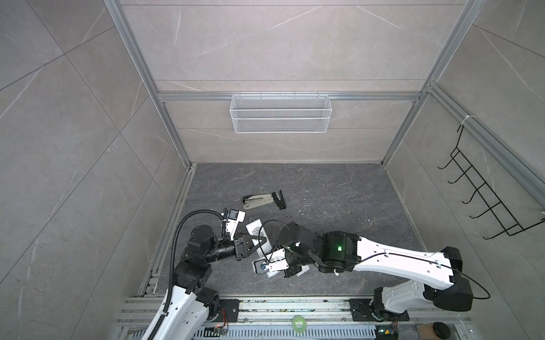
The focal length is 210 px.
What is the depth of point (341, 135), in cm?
113.0
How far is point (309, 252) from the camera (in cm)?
46.3
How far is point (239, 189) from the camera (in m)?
1.11
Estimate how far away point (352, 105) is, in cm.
99.0
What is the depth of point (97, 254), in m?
0.65
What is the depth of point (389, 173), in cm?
124.5
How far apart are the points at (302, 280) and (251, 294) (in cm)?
20.3
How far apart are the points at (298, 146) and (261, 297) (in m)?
0.77
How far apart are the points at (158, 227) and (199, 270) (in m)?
0.57
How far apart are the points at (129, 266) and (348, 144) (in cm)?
116.4
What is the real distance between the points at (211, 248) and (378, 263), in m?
0.42
